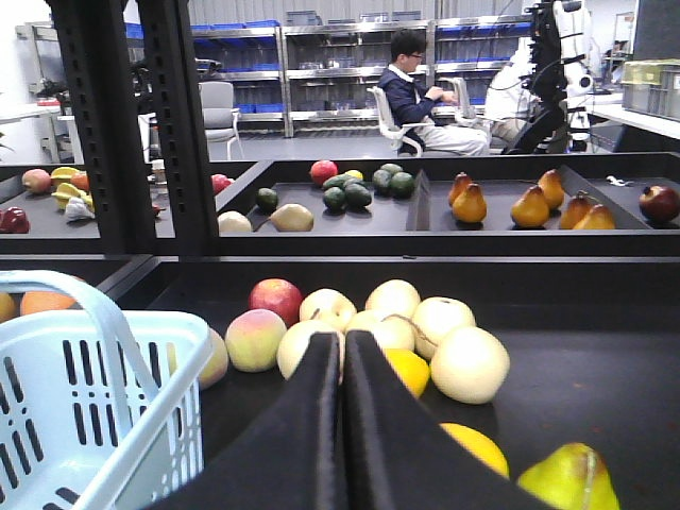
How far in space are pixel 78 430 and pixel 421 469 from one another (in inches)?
20.90

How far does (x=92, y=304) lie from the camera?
0.979 feet

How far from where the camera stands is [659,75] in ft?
7.253

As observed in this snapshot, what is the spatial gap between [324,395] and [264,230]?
41.84 inches

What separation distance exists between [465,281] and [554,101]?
181.2 centimetres

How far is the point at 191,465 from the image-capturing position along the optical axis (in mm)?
437

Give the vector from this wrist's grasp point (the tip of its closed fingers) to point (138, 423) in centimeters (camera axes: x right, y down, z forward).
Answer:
(-12.4, 8.3, 20.7)

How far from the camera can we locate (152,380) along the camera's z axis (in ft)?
1.141

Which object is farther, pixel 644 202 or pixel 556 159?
pixel 556 159

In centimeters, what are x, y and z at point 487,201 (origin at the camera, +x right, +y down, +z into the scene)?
(37.6, -9.9, 133.8)

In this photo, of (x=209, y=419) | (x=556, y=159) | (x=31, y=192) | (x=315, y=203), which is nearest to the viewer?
(x=209, y=419)

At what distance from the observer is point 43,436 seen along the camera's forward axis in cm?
49.2

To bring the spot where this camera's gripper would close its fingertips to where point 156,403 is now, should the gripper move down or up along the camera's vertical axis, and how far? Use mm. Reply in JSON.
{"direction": "down", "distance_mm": 76}

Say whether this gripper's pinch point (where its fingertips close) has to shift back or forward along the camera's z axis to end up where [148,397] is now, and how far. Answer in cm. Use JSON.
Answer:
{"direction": "forward", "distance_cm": 22.7}

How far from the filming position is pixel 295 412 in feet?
0.268

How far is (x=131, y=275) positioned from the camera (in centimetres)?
79.5

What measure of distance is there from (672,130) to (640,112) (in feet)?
1.603

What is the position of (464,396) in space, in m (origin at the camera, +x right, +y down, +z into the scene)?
(0.132, 0.165, 0.555)

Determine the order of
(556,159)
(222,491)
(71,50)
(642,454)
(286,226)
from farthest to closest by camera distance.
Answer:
(556,159) → (286,226) → (71,50) → (642,454) → (222,491)

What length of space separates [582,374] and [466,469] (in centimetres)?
62.7

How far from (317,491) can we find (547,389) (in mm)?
599

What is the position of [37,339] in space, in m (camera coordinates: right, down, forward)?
(-0.271, 0.089, 0.477)

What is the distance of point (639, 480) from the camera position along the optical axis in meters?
0.465

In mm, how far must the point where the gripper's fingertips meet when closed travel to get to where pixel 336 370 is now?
24

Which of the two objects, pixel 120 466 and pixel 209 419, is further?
pixel 209 419

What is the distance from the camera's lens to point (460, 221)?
1.189 metres

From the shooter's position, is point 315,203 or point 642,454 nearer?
point 642,454
